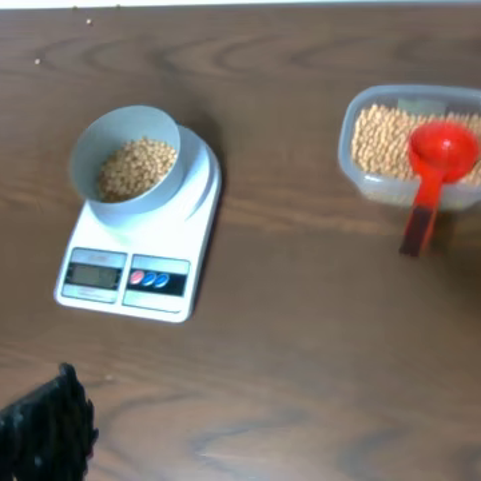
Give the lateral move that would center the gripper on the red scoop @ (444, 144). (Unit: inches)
My estimate is 5.8in right.
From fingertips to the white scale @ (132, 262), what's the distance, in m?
Something like 0.396m.
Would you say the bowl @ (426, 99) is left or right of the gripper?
Going by the photo, right.
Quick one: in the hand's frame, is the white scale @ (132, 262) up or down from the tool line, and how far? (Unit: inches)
Move the gripper 5.6in down.
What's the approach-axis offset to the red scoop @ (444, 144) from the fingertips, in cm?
Something like 34.3cm.
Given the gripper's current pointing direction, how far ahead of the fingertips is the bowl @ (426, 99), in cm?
Around 37.9cm forward.
